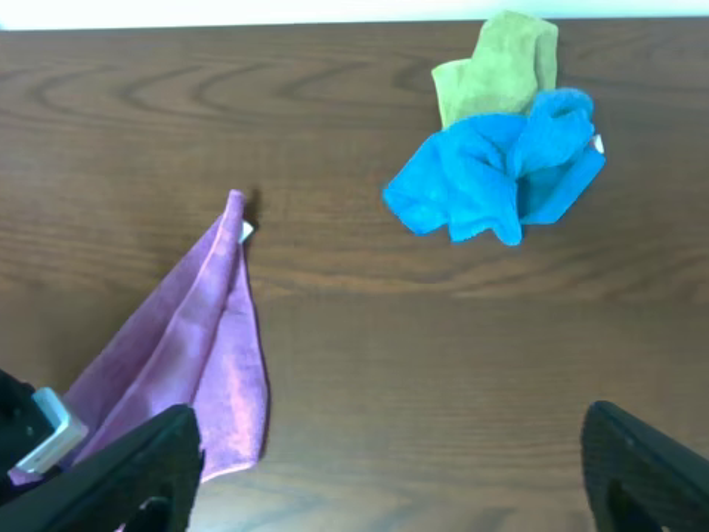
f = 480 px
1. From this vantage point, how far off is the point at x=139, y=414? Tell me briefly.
The point at x=139, y=414 sits about 18 in away.
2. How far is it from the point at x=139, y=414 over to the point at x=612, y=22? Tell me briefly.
Close to 26 in.
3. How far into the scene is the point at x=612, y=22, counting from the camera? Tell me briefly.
Close to 21 in.
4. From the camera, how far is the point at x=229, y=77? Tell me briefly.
I'd estimate 23 in.
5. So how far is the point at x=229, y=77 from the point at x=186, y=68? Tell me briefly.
Somewhere around 2 in.
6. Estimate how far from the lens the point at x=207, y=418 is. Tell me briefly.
17 in or so.
